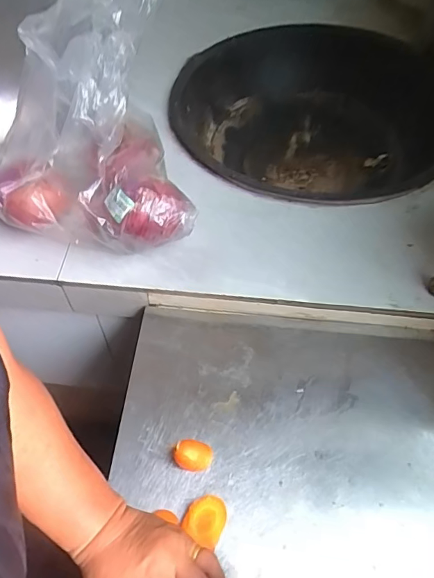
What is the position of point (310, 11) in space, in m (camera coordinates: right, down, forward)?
(0.160, -0.477, 0.843)

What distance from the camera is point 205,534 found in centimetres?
40.6

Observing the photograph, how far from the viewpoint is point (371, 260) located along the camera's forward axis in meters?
0.57

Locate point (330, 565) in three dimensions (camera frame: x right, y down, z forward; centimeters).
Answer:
(10.4, 25.4, 40.4)

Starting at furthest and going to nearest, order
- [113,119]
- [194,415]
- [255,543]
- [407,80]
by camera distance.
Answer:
[407,80] → [113,119] → [194,415] → [255,543]

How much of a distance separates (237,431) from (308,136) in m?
0.65

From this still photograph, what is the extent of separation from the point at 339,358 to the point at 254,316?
11.5 cm

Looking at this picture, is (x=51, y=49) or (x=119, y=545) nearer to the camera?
(x=119, y=545)

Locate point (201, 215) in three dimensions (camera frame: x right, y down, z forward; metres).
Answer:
(-0.022, -0.097, 0.620)

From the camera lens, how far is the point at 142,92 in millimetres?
807

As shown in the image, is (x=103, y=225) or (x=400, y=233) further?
(x=400, y=233)

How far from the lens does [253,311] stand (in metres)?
0.57

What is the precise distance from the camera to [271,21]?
0.85m

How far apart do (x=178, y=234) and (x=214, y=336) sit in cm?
13.2

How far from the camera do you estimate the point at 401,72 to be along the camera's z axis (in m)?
0.85

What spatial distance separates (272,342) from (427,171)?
0.33 m

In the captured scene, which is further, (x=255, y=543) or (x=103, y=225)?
(x=103, y=225)

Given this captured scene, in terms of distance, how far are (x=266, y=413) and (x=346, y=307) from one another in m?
0.16

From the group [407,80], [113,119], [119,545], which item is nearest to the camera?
[119,545]

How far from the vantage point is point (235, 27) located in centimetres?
87.1

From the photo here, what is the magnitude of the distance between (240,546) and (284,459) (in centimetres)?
9.6

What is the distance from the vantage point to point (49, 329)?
2.310 ft

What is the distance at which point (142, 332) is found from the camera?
0.57 metres
